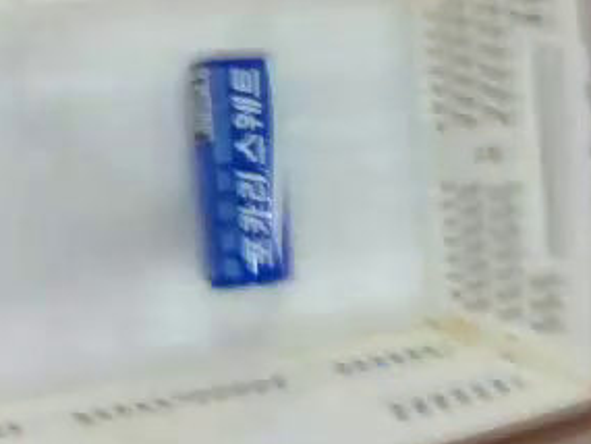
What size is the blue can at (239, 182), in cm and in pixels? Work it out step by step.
Physical size ≈ 13.1 cm
Edge pixels: (227, 57), (249, 284)
Size in the image = √((249 − 227)² + (284 − 57)²) = 228 px
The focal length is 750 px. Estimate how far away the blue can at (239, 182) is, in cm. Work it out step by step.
Depth = focal length × physical size ÷ size in the image = 750 × 13.1 ÷ 228 = 43.1 cm
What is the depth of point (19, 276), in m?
0.412
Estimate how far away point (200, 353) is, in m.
0.457
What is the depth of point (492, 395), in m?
0.355
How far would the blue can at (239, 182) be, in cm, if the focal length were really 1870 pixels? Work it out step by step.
Depth = focal length × physical size ÷ size in the image = 1870 × 13.1 ÷ 228 = 107.4 cm
